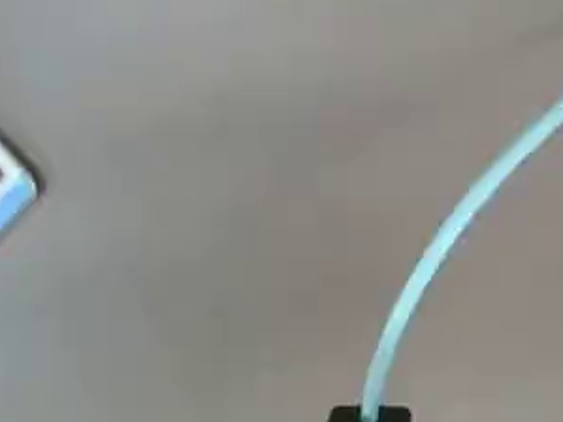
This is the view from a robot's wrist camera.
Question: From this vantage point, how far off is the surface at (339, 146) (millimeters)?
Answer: I'd say 381 mm.

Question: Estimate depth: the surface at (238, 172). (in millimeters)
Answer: I'd estimate 411 mm.

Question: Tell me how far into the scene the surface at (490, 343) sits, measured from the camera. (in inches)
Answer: I'd say 16 in.

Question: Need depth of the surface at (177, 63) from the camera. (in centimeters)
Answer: Maybe 40 cm.

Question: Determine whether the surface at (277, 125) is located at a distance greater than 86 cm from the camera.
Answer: Nope.

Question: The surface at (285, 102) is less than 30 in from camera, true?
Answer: Yep.

